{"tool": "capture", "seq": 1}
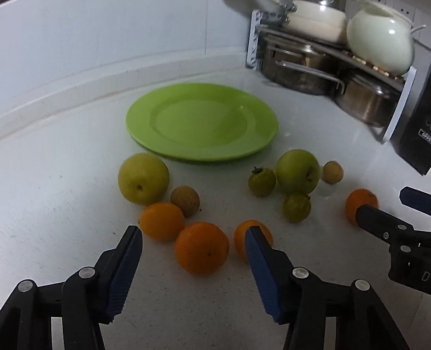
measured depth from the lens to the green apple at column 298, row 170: 210 mm
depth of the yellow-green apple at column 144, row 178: 187 mm
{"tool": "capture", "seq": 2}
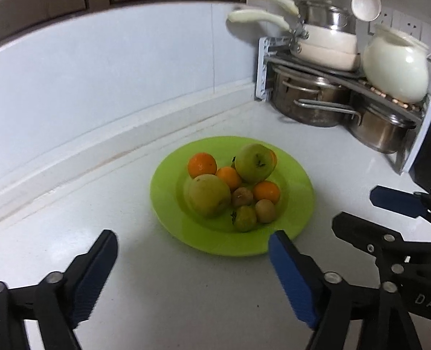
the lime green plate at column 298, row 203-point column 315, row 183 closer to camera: The lime green plate at column 298, row 203
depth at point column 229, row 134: 426 mm
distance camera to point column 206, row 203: 245 mm
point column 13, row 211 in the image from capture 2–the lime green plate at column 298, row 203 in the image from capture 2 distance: 443 mm
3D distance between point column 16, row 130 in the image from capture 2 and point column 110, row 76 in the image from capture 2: 173 mm
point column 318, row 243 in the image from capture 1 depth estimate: 195 mm
